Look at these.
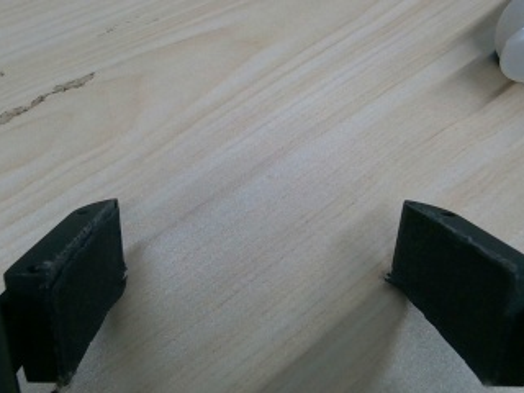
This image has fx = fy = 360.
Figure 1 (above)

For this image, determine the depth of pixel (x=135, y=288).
99 millimeters
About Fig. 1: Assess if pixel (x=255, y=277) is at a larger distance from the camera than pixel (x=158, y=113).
nope
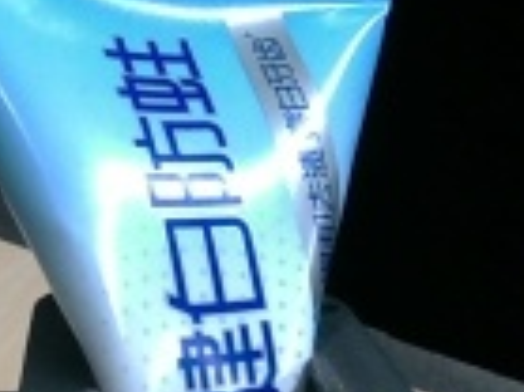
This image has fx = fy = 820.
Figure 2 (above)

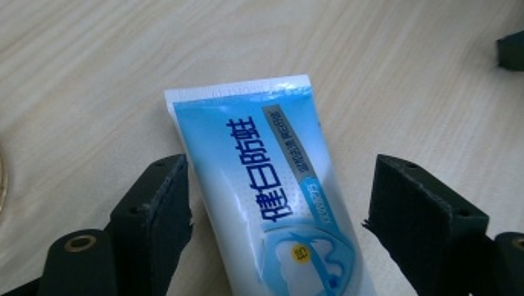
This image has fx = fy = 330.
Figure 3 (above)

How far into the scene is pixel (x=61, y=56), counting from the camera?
134 millimeters
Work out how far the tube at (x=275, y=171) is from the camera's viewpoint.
110 millimeters
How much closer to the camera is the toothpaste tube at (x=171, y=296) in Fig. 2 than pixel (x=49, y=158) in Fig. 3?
36 millimeters
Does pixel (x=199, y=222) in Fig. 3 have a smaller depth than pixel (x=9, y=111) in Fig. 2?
nope
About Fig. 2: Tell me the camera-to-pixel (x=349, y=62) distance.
102 millimeters
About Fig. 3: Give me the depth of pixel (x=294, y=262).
93 millimeters
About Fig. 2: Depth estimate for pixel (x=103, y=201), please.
83 millimeters
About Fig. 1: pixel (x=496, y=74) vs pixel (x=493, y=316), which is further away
pixel (x=496, y=74)
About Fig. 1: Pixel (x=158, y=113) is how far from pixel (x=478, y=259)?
107 millimeters
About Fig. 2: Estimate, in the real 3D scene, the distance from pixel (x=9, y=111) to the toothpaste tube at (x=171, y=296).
26 millimeters
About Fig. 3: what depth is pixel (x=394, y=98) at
152 millimeters
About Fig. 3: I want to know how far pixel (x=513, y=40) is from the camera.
148 millimeters
